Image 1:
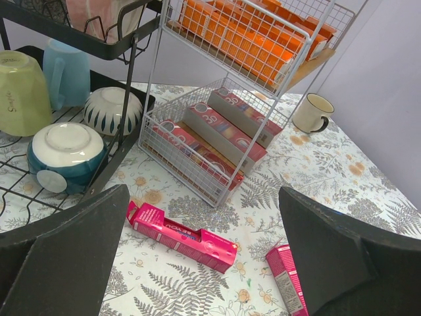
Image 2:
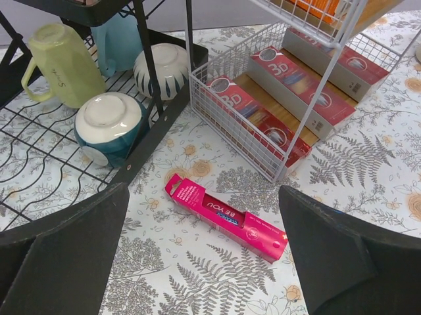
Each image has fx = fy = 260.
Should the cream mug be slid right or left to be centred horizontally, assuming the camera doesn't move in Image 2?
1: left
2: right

2

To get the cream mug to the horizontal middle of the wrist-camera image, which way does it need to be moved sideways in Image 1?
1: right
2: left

2

